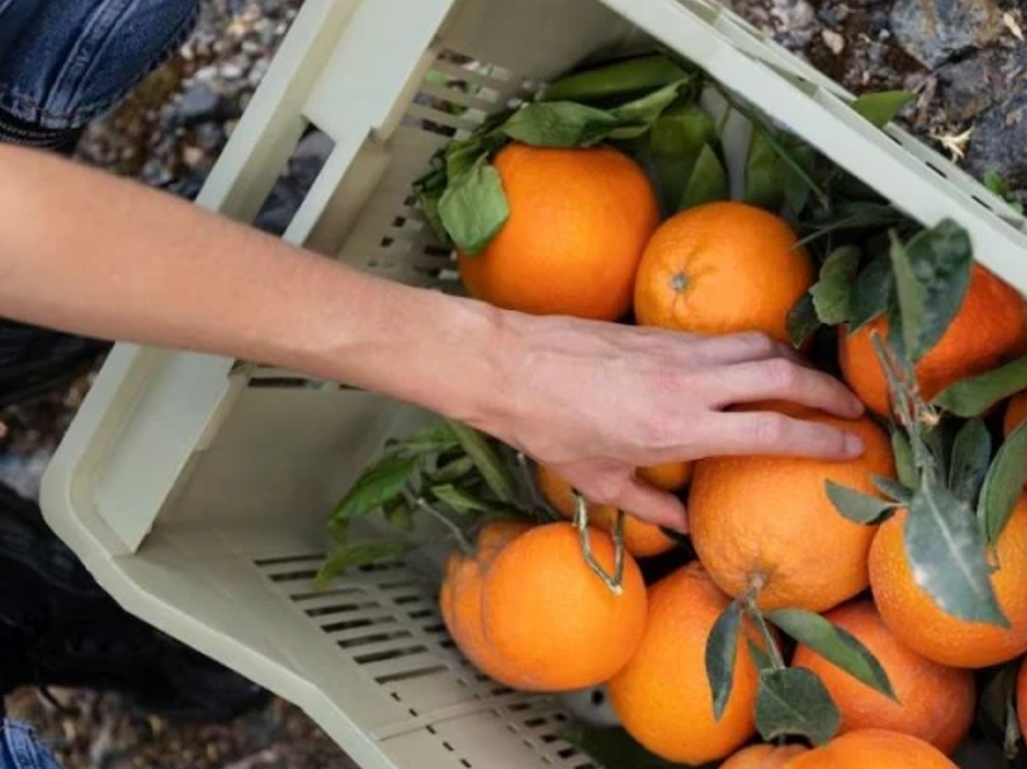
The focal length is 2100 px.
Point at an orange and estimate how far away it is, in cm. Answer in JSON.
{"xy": [786, 522], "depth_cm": 85.1}
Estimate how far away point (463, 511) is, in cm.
96.5
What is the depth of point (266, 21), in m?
1.26
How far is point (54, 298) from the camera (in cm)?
76.1
